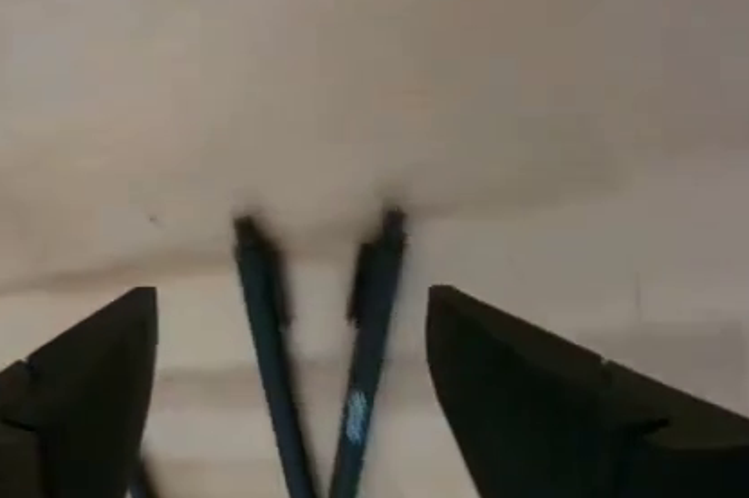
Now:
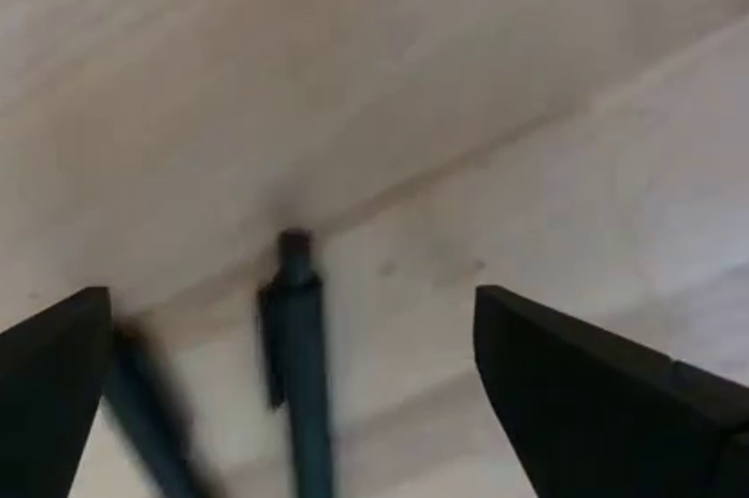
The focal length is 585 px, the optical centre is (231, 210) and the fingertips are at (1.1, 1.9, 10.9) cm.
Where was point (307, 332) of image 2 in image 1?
[387, 280]
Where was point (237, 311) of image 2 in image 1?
[345, 251]
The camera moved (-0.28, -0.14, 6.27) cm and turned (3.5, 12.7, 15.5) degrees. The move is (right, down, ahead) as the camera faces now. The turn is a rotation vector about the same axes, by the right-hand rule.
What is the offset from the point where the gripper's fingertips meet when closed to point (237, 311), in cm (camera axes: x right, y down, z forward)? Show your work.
Same point in image 1: (345, 251)
Lens distortion: small
Without the rotation = (345, 251) rotated by (-3.5, -12.7, -15.5) degrees = (227, 271)
Parallax in y = 271 - 311 = -40 px
Pixels from centre = 271 - 210 = 61 px
Depth = (focal length * move down - pixels from centre * move ahead) / parallax = (585 * (-0.14) - 61 * 6.27) / (-40) = (-81.9 - 382.47) / (-40) = -464.37 / (-40) = 11.6 cm
Right of the camera = (x - centre x) * depth / focal length = (237 - 231) * 11.6 / 585 = 0.1 cm
Down from the camera = (y - centre y) * depth / focal length = (311 - 210) * 11.6 / 585 = 2.0 cm
From the fingertips = (right, down, depth) - fingertips = (0.1, 2.0, 11.6) - (1.1, 1.9, 10.9) = (-1.0, 0.1, 0.7) cm
Between the fingers? maybe
